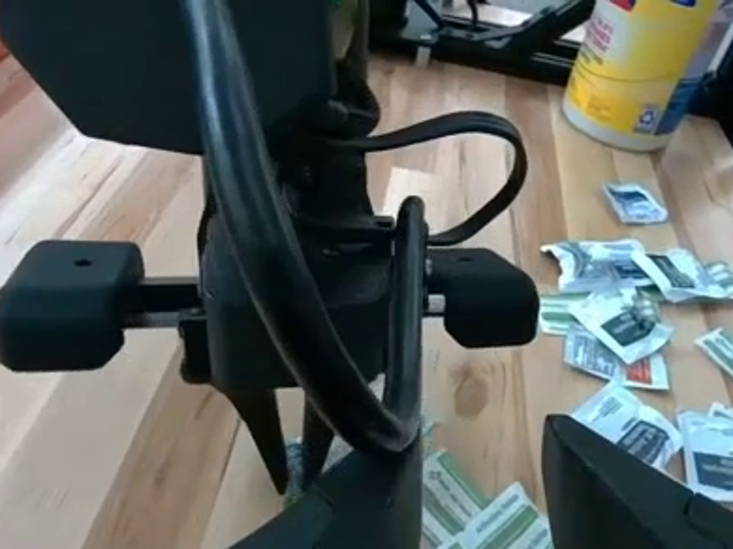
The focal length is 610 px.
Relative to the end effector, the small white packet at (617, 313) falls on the right.
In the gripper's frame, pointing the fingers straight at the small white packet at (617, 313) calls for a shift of 10.0 centimeters to the right and 5.5 centimeters down.
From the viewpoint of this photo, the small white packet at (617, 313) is 37.4 centimeters away.
